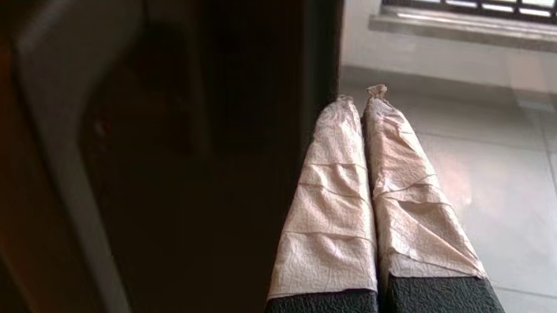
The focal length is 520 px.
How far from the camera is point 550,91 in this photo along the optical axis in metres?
1.78

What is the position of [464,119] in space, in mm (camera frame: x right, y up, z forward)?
(675, 134, 1811)

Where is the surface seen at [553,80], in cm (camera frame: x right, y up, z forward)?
(99.3, 27.3, 176.8)

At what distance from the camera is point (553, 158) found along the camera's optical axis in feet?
5.39

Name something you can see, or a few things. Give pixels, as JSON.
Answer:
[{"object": "bar handle", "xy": [69, 112]}]

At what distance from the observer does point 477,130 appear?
69.26 inches

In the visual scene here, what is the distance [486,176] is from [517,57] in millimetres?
493

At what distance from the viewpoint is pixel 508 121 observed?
1790 mm

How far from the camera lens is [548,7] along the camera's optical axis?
1.78m

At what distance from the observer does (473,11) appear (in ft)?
6.11

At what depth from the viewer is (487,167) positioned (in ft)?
5.35

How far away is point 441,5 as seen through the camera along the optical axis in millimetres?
1892
